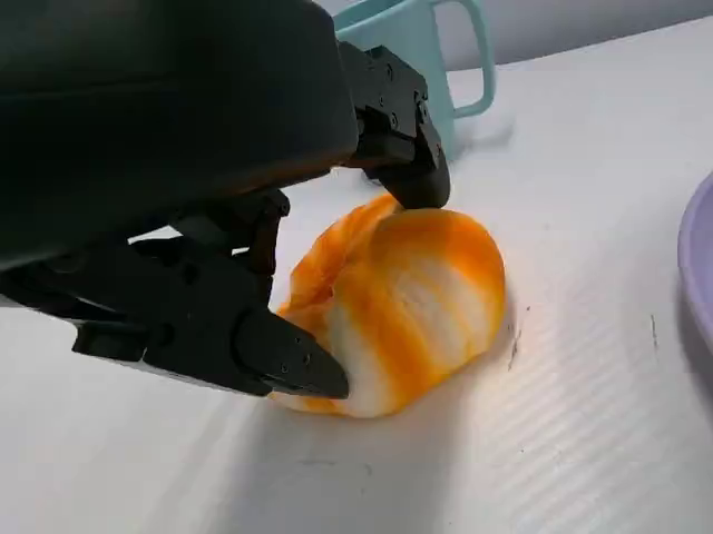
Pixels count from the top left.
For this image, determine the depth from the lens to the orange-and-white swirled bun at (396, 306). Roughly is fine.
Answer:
Approx. 0.13 m.
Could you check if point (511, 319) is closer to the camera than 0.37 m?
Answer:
Yes.
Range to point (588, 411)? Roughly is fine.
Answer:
Approx. 0.13 m.
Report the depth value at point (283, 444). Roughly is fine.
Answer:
Approx. 0.16 m.
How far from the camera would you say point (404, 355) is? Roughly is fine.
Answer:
Approx. 0.14 m.
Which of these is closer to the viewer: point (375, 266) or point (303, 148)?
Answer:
Point (303, 148).
